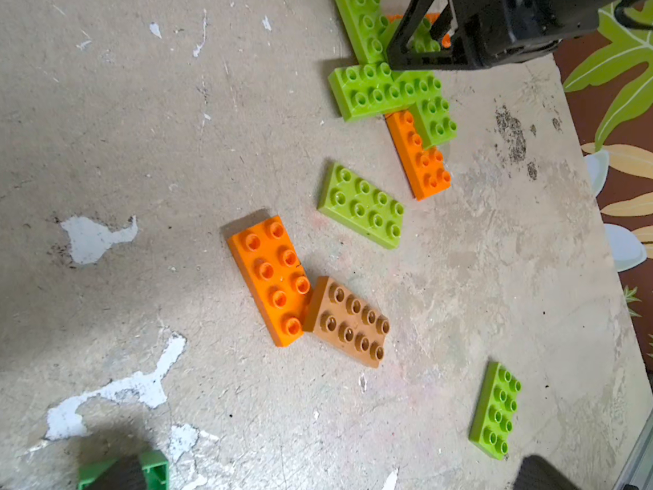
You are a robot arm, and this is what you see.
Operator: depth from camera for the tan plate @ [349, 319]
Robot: Roughly 8.8 in.
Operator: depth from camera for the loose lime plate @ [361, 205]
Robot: Roughly 9.9 in.
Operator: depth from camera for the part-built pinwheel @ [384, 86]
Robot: Roughly 10.8 in.
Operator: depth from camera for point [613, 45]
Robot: Roughly 19.6 in.
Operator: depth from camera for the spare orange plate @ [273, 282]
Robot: Roughly 8.3 in.
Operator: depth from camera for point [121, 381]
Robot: Roughly 6.8 in.
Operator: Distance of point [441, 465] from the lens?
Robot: Roughly 10.6 in.
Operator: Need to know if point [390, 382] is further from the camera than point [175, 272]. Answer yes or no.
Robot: Yes.
